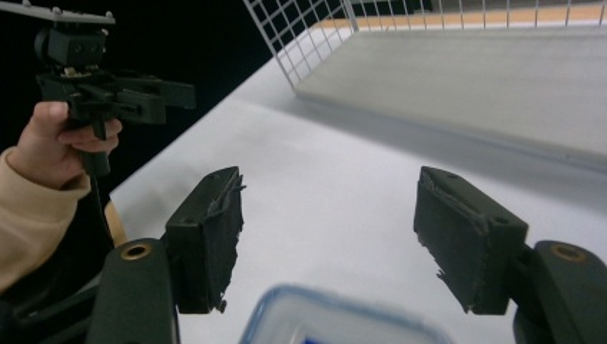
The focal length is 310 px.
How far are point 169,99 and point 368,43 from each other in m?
0.29

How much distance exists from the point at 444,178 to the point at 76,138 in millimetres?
365

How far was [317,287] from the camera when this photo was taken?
0.831 ft

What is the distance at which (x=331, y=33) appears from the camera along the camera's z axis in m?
0.55

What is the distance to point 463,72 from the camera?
32.5 cm

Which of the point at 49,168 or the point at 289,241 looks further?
the point at 49,168

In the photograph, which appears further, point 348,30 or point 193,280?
point 348,30

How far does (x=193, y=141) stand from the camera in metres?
0.52

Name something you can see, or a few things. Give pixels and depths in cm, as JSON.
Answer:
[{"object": "small container", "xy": [337, 316], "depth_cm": 17.8}]

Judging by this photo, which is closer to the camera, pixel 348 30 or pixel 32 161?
pixel 32 161

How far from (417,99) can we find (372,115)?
5.4 cm

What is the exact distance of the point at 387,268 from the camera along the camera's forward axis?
23.8 centimetres

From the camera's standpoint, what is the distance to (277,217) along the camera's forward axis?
32.6cm

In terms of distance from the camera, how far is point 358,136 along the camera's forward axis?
35.2 centimetres

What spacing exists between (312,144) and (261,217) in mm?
110

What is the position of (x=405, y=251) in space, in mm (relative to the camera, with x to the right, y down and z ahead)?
(79, 62, 240)

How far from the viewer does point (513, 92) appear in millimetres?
278

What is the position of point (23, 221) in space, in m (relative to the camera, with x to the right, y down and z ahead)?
(-0.332, 0.059, 0.367)
